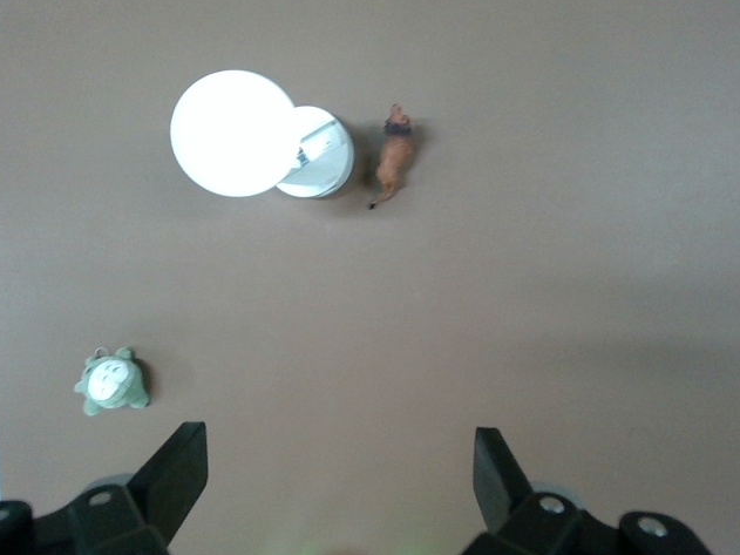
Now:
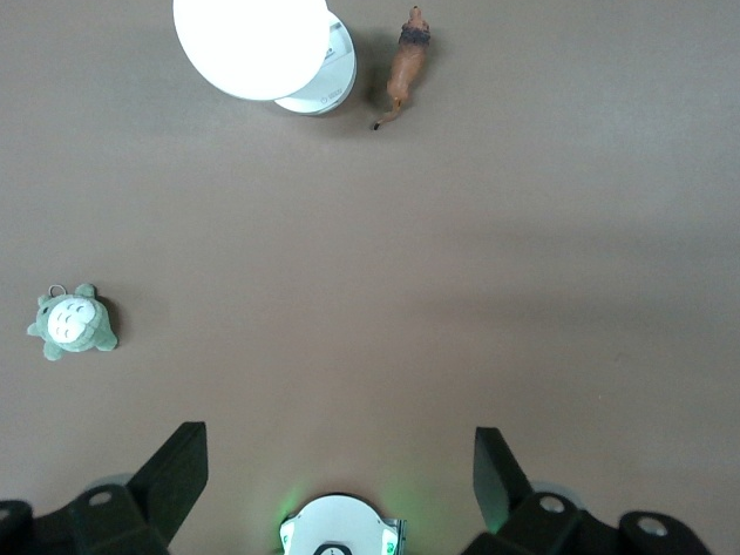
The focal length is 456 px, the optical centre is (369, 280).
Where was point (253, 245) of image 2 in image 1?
[266, 314]
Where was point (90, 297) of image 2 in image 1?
[127, 359]
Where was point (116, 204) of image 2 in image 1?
[151, 278]
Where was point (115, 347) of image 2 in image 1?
[146, 405]
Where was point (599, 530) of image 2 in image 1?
on the gripper
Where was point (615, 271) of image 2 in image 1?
[618, 340]
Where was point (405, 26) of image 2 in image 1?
[387, 121]
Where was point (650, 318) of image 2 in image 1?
[663, 390]
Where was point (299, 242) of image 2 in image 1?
[306, 311]
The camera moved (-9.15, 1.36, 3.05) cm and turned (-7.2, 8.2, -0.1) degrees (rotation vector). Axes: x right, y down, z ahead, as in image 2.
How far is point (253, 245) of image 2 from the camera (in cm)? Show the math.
Match in image 1: (266, 314)
Lens distortion: small
Corrected for the turn = (266, 314) rotated by (7.2, -8.2, 0.1) degrees = (195, 257)
Disparity in x = 195 - 253 = -58 px
Pixels from centre = 195 - 369 = -174 px
Depth = (focal length * move right - pixels from centre * move ahead) / disparity = (456 * (-9.15) - (-174) * 3.05) / (-58) = (-4172.4 - (-530.7)) / (-58) = -3641.7 / (-58) = 62.8 cm
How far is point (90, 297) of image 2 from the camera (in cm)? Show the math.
Match in image 1: (127, 359)
Lens distortion: small
Corrected for the turn = (127, 359) rotated by (7.2, -8.2, 0.1) degrees = (40, 305)
Disparity in x = 40 - 90 = -50 px
Pixels from centre = 40 - 369 = -329 px
Depth = (focal length * move right - pixels from centre * move ahead) / disparity = (456 * (-9.15) - (-329) * 3.05) / (-50) = (-4172.4 - (-1003.45)) / (-50) = -3168.95 / (-50) = 63.4 cm
